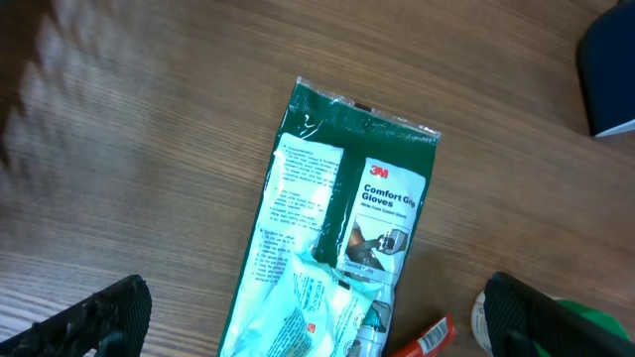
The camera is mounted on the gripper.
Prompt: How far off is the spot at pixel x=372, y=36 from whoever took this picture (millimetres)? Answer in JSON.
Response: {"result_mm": 290}

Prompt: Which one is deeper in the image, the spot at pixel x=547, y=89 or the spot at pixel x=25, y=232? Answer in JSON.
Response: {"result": "spot at pixel x=547, y=89"}

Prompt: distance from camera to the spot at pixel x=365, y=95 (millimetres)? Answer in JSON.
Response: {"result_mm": 284}

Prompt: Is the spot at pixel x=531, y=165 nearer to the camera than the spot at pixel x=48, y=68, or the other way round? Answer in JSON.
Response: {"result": "spot at pixel x=48, y=68"}

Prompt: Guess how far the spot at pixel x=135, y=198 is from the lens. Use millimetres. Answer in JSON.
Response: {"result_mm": 241}

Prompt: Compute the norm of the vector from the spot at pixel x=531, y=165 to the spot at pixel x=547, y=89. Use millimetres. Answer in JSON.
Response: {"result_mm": 81}

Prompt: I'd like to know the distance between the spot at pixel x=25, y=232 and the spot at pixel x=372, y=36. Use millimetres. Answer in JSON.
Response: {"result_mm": 313}

